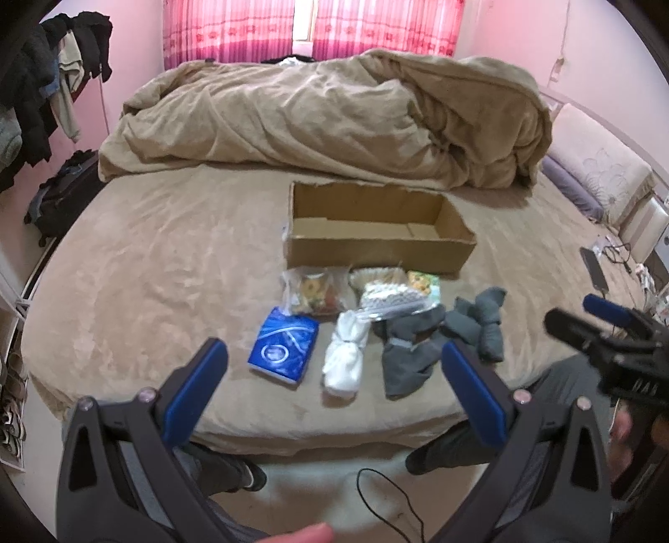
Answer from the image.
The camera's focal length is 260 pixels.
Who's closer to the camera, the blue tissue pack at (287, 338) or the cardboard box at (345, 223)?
The blue tissue pack.
